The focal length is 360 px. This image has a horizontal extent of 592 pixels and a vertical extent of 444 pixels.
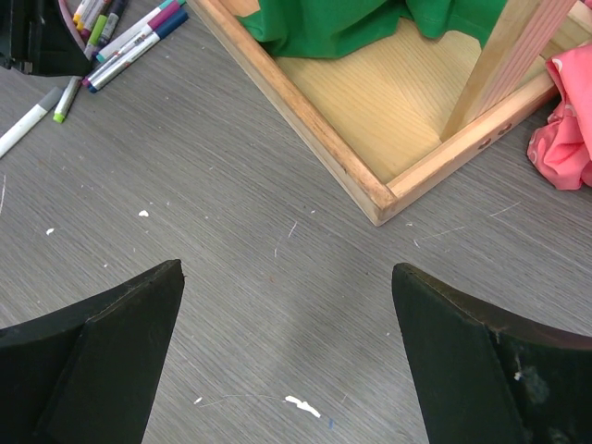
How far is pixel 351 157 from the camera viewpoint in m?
0.29

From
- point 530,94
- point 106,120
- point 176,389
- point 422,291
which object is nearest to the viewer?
point 422,291

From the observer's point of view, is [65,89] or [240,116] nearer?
[240,116]

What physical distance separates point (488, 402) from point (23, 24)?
17.16 inches

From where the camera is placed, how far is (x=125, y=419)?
100 millimetres

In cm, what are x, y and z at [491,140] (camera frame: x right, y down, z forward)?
(17.1, -7.3, 30.8)

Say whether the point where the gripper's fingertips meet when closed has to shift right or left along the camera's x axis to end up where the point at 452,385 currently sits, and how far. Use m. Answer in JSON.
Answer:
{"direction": "right", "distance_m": 0.044}

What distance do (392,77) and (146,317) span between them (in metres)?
0.33

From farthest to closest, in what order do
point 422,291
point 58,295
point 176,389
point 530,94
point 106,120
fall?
1. point 106,120
2. point 58,295
3. point 176,389
4. point 530,94
5. point 422,291

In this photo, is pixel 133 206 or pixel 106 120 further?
pixel 106 120

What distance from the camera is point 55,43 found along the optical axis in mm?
362

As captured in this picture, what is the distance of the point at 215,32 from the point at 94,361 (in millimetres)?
393

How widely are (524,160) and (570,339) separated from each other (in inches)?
11.89

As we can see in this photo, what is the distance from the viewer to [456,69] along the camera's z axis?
34.3 centimetres

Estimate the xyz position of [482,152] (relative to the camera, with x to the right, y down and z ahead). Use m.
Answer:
(0.173, -0.067, 0.326)

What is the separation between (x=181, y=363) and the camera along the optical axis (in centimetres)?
32.2

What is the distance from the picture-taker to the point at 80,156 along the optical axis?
1.293 ft

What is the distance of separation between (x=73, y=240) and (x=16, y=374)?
0.36 m

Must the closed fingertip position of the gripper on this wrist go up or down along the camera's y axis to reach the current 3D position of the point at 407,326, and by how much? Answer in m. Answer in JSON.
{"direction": "down", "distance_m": 0.018}

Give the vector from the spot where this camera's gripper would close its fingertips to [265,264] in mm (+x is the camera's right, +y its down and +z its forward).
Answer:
(-22, 17, 183)

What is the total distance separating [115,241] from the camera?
0.36m

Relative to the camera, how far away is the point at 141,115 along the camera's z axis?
0.39 meters

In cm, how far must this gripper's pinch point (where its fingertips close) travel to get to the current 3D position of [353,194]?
18.3

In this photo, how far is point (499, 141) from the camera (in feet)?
1.07

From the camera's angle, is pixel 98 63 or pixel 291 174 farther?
pixel 98 63

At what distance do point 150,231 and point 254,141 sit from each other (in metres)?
0.14

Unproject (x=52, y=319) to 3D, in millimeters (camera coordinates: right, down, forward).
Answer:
(-57, 22, 86)
